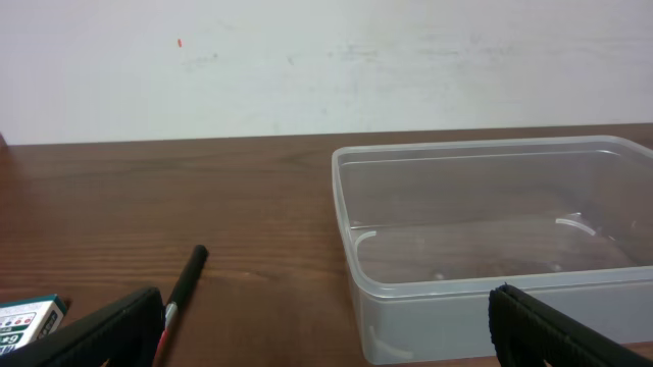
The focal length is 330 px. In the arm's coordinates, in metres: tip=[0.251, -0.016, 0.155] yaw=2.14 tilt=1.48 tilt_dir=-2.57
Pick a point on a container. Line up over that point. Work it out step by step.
Container: at (472, 215)
Where the gripper would land: below the image
Gap right in the image ≈ 0.167 m
Gap up in the image ≈ 0.250 m
Image right, in the arm's axes = (cos(yaw), sin(yaw)) = (cos(2.14), sin(2.14)) = (-0.539, 0.842)
Image up, in the arm's axes = (-sin(yaw), cos(yaw)) = (-0.842, -0.539)
Move = gap right * image right + gap up * image up = 0.167 * (-0.539, 0.842) + 0.250 * (-0.842, -0.539) = (-0.301, 0.006) m
New position = tip + move = (0.251, -0.016) + (-0.301, 0.006) = (-0.050, -0.010) m
Distance to move = sqrt((-0.301)^2 + 0.006^2) = 0.301 m
Lined up to begin with (within 0.02 m)? 0.301 >= 0.02, so no
